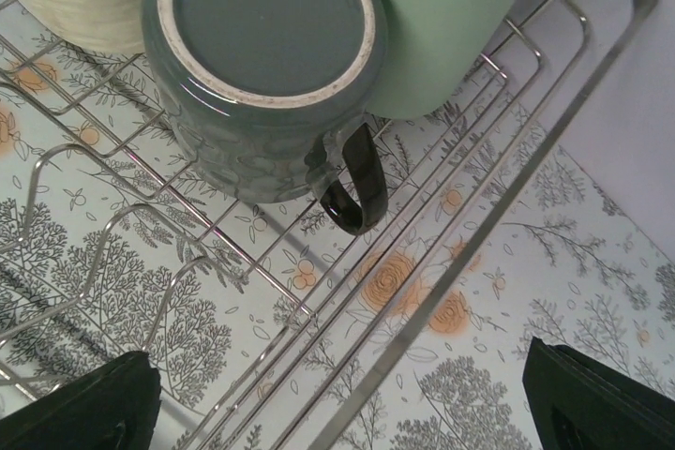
**If the arm was aimed at the cup located at (266, 66) but stopped at the pale green mug located at (441, 30), on which side of its target did it miss, left or right?**
right

**Pushing the cup located at (266, 66) away from the pale green mug located at (441, 30): left or right, camera view?**
left

